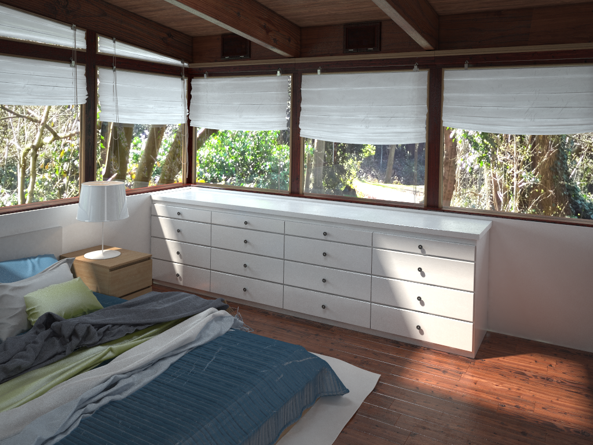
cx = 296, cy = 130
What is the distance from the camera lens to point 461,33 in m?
4.28

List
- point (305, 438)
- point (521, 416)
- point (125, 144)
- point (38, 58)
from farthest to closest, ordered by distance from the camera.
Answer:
point (125, 144) > point (38, 58) > point (521, 416) > point (305, 438)

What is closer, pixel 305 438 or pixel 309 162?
pixel 305 438

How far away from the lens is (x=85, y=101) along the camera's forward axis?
4.43 meters

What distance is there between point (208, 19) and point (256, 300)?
7.86 ft

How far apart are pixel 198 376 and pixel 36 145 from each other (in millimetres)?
2452

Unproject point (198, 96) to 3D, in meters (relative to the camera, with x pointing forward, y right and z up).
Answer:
(5.50, -1.06, 0.37)

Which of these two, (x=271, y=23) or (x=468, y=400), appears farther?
(x=271, y=23)

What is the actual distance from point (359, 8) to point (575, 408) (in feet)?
10.5

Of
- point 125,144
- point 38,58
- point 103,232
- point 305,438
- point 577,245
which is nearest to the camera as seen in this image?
point 305,438

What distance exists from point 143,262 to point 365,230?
1.80m

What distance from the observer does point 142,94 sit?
503cm

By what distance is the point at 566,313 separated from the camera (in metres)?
3.74

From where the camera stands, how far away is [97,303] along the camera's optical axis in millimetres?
3425

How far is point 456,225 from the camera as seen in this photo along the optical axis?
12.4ft

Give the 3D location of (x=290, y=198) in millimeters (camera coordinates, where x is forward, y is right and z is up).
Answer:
(4890, -53, -655)

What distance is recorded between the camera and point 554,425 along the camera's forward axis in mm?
2757

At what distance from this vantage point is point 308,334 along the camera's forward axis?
3.88 meters

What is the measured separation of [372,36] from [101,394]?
3512mm

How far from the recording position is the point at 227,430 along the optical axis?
2259 mm

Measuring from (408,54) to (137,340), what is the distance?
304cm

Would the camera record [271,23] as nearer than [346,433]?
No

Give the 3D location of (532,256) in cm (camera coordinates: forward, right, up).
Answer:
(385, 180, -96)
